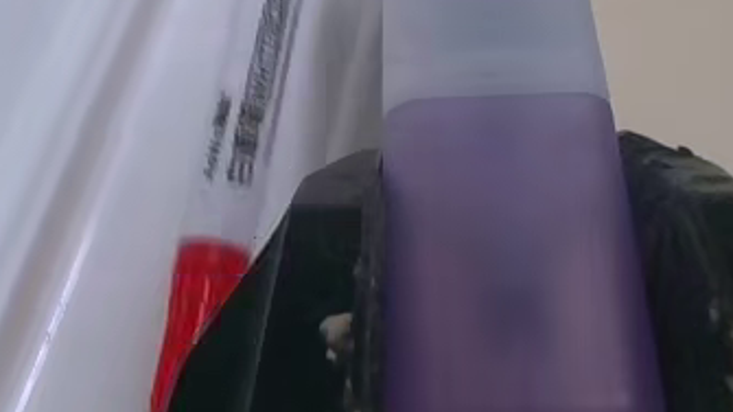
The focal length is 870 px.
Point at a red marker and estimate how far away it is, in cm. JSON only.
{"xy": [219, 231], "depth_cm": 15.6}
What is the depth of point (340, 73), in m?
0.179
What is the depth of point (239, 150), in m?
0.165
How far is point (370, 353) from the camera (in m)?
0.068
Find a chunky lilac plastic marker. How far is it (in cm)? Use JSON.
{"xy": [521, 351], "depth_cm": 7.6}
